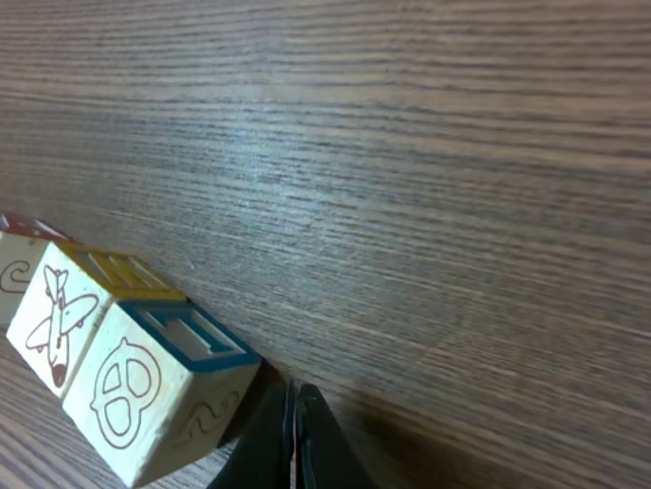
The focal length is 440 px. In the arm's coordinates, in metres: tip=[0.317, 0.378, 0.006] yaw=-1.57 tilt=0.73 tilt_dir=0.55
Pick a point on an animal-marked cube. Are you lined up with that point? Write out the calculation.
Animal-marked cube: at (167, 371)
Where the gripper would land if it went straight down: (321, 394)
Error right in the picture ≈ -0.023 m
Error up in the picture ≈ 0.007 m
Picture right, in the arm's axes = (cos(yaw), sin(yaw)) = (cos(-1.57), sin(-1.57)) = (0.001, -1.000)
Picture up, in the arm's axes = (-sin(yaw), cos(yaw)) = (1.000, 0.001)
Move = error right × picture right + error up × picture up = -0.023 × (0.001, -1.000) + 0.007 × (1.000, 0.001) = (0.007, 0.023) m
Goal = tip + move = (0.317, 0.378) + (0.007, 0.023) = (0.324, 0.401) m
Distance to move = √(0.007² + 0.023²) = 0.024 m
Lined up (within 0.02 m)? 0.024 ≥ 0.02, so no
